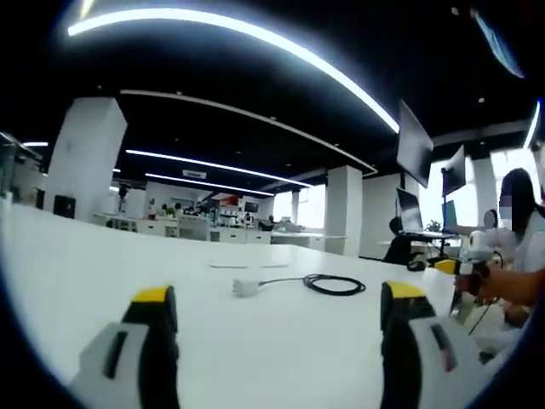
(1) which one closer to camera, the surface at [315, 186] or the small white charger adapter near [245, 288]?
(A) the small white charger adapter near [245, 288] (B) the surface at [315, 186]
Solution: A
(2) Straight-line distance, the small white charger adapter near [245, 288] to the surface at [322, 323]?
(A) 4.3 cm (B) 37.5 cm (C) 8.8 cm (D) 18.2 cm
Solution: D
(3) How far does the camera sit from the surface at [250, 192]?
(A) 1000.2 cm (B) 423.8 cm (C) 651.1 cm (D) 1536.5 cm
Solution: C
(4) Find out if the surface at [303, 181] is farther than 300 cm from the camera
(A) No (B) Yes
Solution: B
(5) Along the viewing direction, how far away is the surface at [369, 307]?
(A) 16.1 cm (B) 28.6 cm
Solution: B
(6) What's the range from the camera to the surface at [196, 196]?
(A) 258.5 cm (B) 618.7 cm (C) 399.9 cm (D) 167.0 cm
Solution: B
